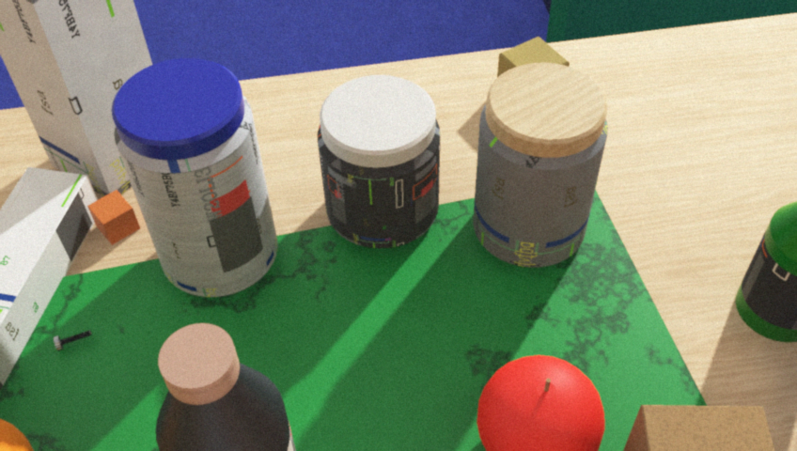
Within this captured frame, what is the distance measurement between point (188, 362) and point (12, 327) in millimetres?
259

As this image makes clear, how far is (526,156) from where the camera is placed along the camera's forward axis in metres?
0.522

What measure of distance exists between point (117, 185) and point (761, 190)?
0.471m

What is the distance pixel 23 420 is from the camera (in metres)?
0.535

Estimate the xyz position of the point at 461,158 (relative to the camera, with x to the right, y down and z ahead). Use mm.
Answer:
(48, -51, 672)

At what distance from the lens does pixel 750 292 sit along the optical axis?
55.6 cm

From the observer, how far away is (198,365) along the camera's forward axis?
347 millimetres

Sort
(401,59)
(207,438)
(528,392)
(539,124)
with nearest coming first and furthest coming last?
(207,438), (528,392), (539,124), (401,59)

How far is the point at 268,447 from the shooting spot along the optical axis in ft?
1.246

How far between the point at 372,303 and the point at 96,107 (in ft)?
0.749

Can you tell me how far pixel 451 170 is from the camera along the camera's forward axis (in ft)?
2.180

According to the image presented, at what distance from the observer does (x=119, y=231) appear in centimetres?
62.1

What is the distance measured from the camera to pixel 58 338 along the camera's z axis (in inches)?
22.12

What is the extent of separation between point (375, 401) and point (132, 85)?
236 millimetres

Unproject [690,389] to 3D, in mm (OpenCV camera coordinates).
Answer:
(178, 100, 539)

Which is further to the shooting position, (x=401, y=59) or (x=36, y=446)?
(x=401, y=59)

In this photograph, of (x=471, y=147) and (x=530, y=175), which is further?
(x=471, y=147)
